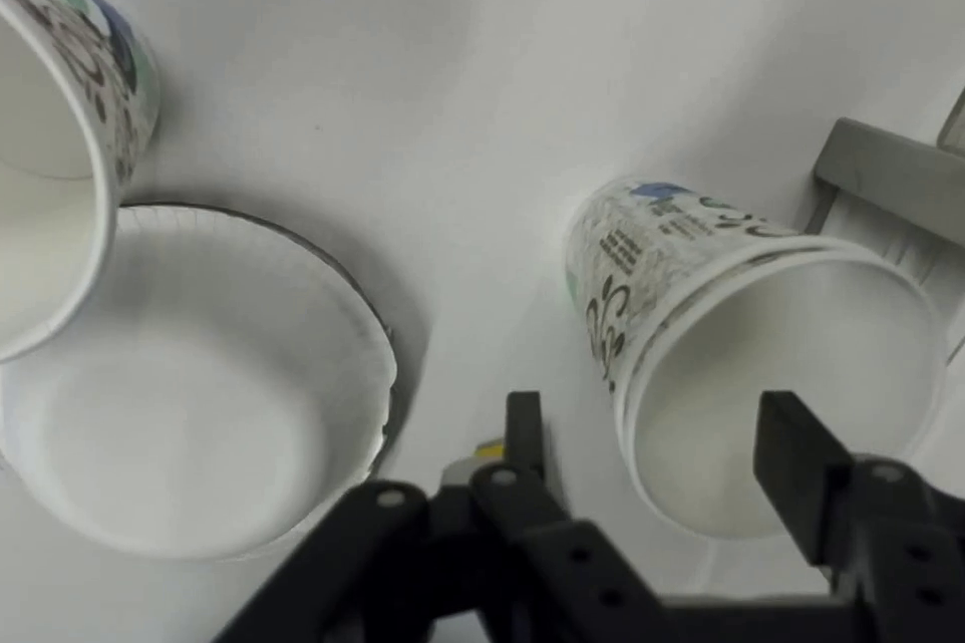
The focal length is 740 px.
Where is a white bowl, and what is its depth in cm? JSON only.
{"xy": [185, 424], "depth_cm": 24.2}
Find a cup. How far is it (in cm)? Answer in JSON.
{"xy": [20, 91], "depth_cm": 22.6}
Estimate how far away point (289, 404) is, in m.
0.25
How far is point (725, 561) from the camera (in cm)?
40.2
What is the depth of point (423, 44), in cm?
24.7
